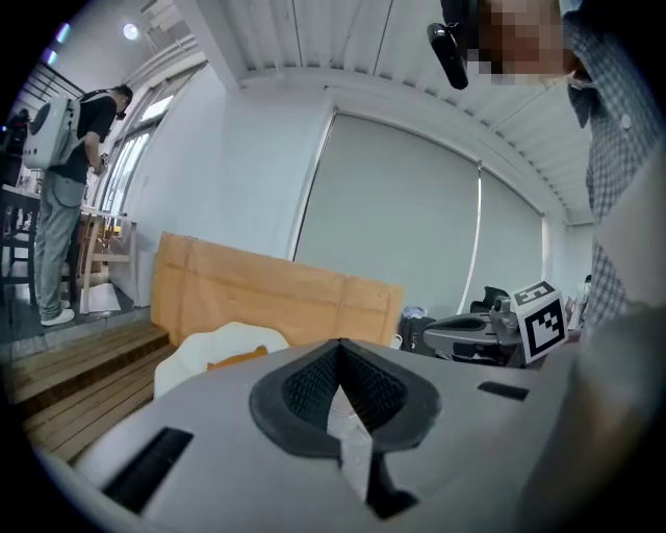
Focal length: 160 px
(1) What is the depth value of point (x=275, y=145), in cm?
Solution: 101.5 cm
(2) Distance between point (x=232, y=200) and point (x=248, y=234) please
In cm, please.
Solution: 31.4 cm
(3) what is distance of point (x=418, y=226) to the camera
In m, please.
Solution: 1.266 m
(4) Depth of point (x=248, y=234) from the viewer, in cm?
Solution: 102.4 cm
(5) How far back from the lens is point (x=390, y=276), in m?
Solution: 1.263 m
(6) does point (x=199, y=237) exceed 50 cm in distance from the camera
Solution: Yes
